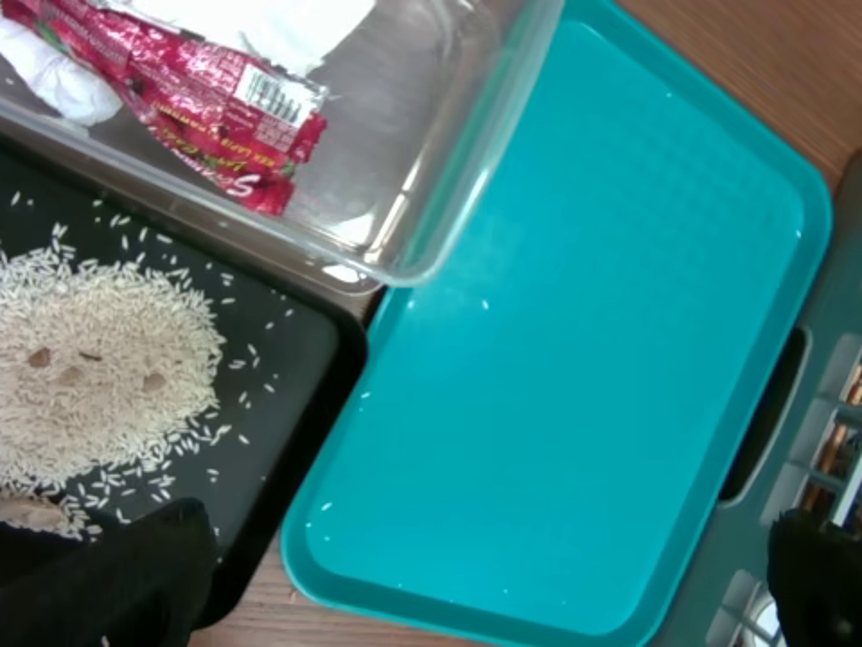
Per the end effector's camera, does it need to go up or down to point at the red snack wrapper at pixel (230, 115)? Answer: up
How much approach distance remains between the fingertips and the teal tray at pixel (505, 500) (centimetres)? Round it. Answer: 24 centimeters
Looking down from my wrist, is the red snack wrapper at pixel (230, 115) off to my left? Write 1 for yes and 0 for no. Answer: 1
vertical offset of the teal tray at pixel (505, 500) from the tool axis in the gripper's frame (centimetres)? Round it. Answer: down 21 centimeters
